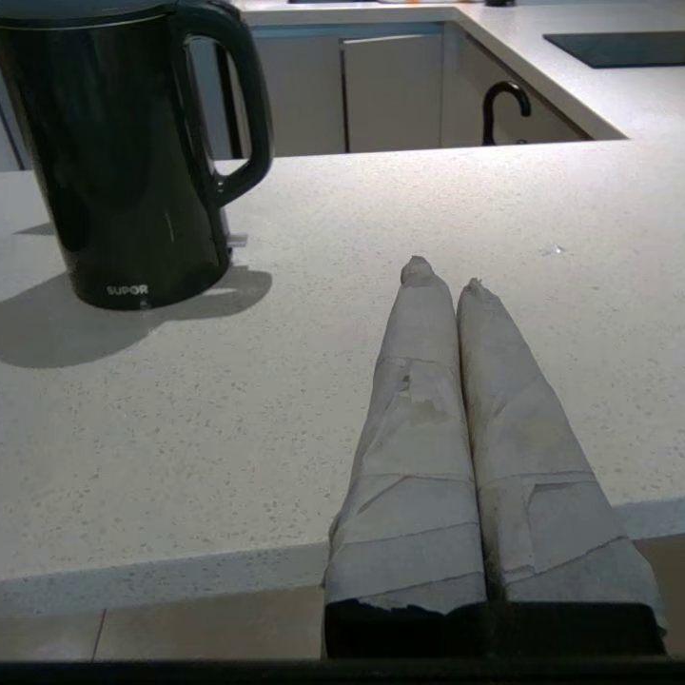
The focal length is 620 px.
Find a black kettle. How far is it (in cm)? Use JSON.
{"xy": [118, 153], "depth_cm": 45.4}
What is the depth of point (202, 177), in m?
0.503
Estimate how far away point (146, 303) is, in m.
0.515
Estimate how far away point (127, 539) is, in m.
0.336
